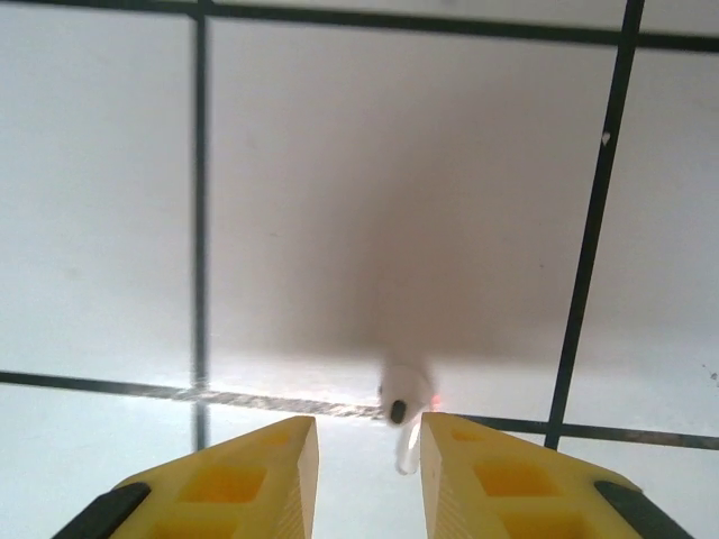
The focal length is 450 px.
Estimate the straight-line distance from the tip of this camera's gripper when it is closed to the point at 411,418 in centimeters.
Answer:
3.3

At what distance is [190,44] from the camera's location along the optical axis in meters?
0.11

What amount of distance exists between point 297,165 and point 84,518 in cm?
8.2

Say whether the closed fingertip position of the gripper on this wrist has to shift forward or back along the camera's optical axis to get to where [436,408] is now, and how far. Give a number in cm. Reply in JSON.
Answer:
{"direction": "forward", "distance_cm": 3.0}

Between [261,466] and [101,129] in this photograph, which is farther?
[101,129]

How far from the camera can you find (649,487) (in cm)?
12.6

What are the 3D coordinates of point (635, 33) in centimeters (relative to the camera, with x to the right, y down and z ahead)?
(6.3, -5.5, 10.1)

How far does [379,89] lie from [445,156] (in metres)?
0.02

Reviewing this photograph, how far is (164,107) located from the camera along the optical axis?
0.11 metres

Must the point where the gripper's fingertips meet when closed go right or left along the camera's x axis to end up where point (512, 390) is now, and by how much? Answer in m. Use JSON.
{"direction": "right", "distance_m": 0.040}

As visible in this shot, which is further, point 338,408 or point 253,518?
point 338,408

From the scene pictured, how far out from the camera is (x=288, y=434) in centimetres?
8.0

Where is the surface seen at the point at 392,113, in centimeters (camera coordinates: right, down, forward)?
(0.8, -3.9, 10.7)

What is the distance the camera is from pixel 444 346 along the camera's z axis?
11.9 cm

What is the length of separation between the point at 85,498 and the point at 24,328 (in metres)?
0.06

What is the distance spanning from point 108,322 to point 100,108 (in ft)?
0.18

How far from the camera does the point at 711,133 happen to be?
10.5 cm

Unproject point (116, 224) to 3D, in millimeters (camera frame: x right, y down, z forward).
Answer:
(-64, -13, 116)

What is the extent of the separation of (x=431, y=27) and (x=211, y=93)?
0.06 meters

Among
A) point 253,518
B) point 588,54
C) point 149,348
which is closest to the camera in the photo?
point 253,518

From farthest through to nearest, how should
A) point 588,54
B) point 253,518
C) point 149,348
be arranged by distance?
point 149,348
point 588,54
point 253,518

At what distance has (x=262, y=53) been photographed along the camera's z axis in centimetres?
10.5

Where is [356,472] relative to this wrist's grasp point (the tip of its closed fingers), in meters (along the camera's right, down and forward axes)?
(-0.003, 0.023, 0.036)

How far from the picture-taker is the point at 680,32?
101 mm

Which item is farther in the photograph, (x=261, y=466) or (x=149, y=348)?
(x=149, y=348)

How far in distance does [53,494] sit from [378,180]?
0.448 feet

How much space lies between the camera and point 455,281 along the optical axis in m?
0.12
